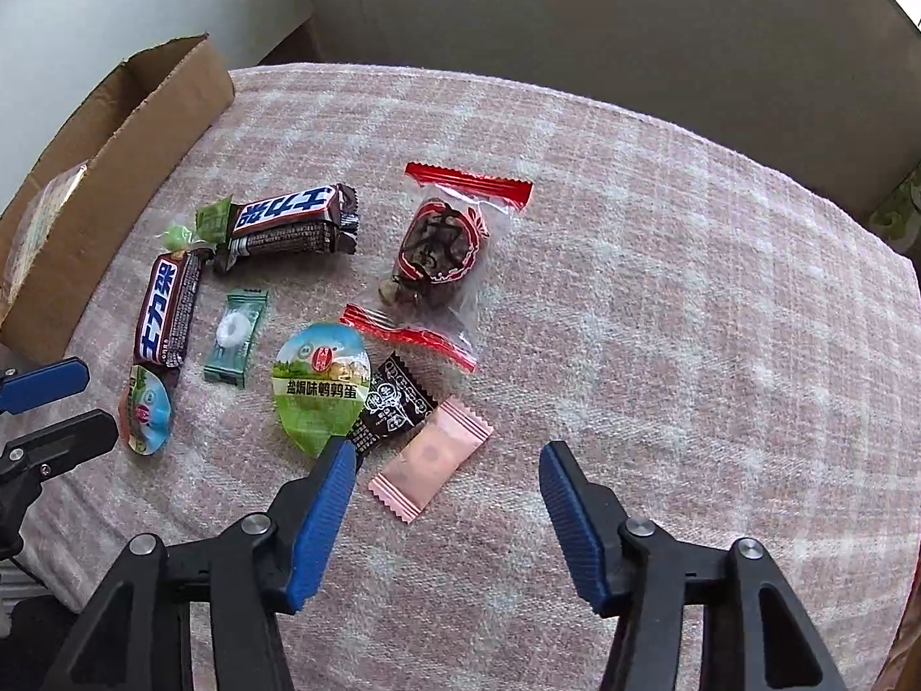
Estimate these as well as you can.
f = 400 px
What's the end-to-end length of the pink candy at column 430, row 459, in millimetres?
Best guess, 50 mm.
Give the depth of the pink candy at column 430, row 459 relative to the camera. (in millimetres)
I'd say 148 mm.
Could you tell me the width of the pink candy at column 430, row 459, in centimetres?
Maybe 2.1 cm.
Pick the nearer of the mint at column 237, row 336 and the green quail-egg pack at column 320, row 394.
I'd say the green quail-egg pack.
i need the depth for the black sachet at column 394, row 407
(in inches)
Maybe 6.0 in.
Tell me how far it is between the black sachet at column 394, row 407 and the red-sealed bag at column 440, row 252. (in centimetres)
6.1 cm
